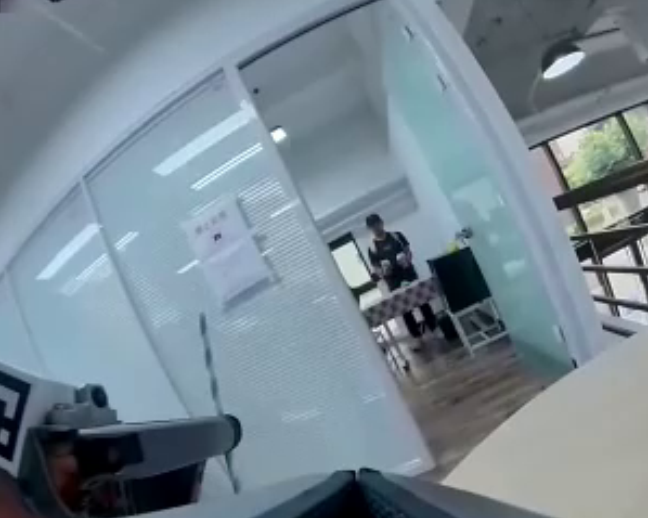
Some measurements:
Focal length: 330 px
Query: Which lies at a shorter distance from the camera: the spot at pixel 382,419 or the spot at pixel 529,76?
Result: the spot at pixel 382,419
Query: Which one is less deep in the scene, the spot at pixel 566,167 or the spot at pixel 456,441?
Result: the spot at pixel 456,441
Query: Distance of the spot at pixel 287,287 from the lens (centimetres)?
Result: 158 cm
Query: What's the z-distance of the spot at pixel 102,367 from the camera (centimetres)?
Result: 180 cm
Query: What's the camera's distance to the spot at pixel 328,29 (centimetres)?
Result: 168 cm
